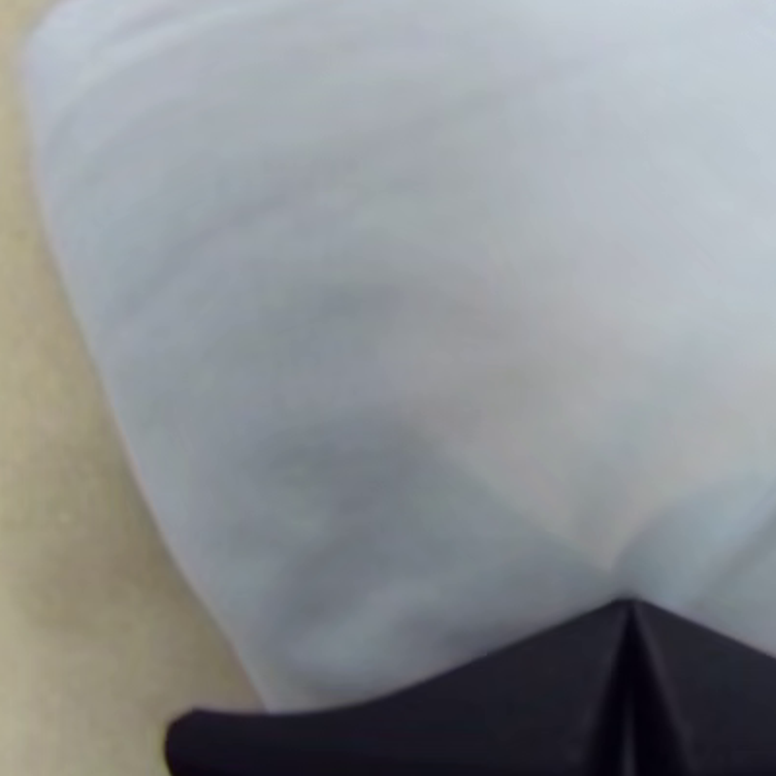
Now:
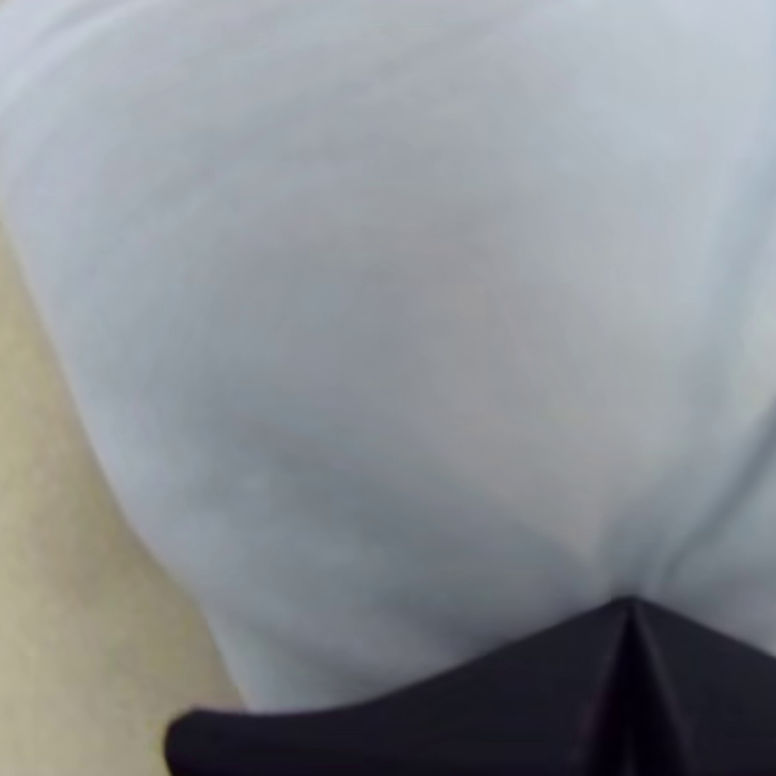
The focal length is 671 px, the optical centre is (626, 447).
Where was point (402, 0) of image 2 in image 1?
[474, 76]
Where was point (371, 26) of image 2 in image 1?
[444, 100]
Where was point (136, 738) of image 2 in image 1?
out of view
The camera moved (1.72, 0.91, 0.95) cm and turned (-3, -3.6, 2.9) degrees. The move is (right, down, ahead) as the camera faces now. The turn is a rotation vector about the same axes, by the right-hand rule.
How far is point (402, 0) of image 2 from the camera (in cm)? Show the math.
Match in image 1: (474, 76)
Lens distortion: too large to triangulate
Estimated depth ≈ 10.4 cm
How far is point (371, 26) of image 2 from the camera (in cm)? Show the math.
Match in image 1: (444, 100)
Lens distortion: too large to triangulate
Estimated depth ≈ 10.3 cm
